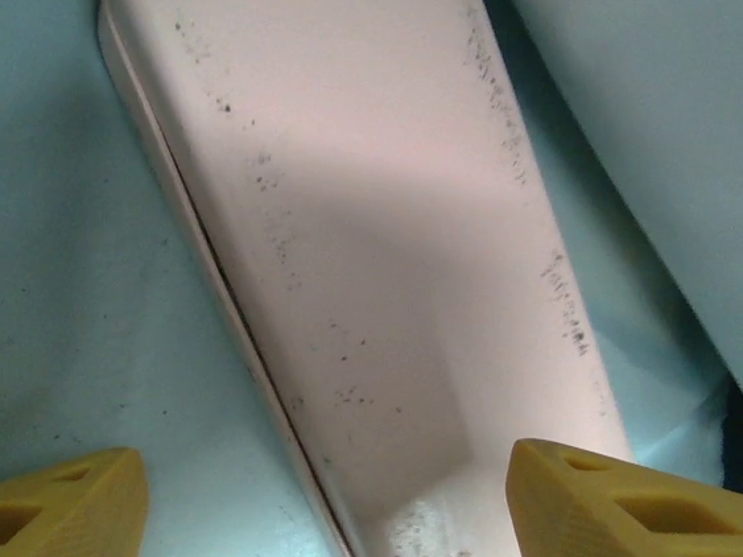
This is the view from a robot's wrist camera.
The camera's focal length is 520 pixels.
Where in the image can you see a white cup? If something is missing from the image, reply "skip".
skip

